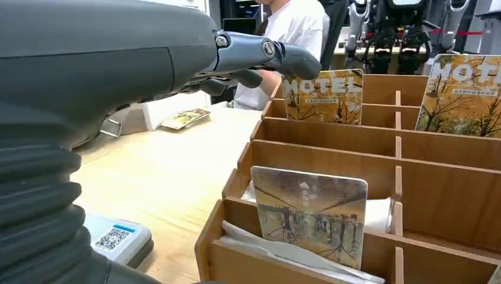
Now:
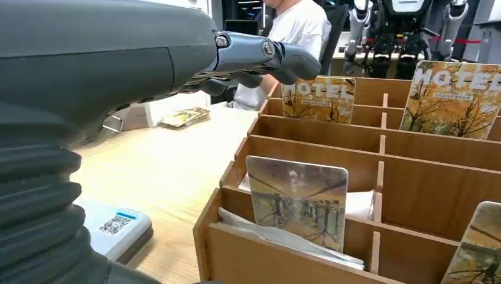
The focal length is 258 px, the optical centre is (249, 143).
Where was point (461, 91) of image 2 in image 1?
[485, 86]
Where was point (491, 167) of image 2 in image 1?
out of view
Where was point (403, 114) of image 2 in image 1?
[419, 113]
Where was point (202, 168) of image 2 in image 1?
[204, 173]
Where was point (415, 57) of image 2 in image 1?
[416, 50]
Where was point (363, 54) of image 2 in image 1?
[364, 49]
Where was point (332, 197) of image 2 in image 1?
[349, 211]
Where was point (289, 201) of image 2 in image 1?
[299, 215]
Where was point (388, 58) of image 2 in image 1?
[389, 53]
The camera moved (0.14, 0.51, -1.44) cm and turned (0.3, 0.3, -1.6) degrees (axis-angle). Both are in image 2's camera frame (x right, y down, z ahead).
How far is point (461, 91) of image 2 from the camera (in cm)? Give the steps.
Match in image 1: (485, 86)
Lens distortion: small
Corrected for the turn = (485, 86) rotated by (-0.3, -0.3, 1.6) degrees = (484, 94)
Parallax in x = 484 − 461 = 23 px
Pixels from centre = 484 − 249 = 235 px
Depth = (focal length × move right − pixels from centre × move ahead) ÷ parallax = (258 × 0.14 − 235 × (-1.44)) ÷ 23 = (36.12 − (-338.4)) ÷ 23 = 374.52 ÷ 23 = 16.3 cm
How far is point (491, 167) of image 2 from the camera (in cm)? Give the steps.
Match in image 1: out of view, so can't triangulate
Depth ≈ 16.2 cm
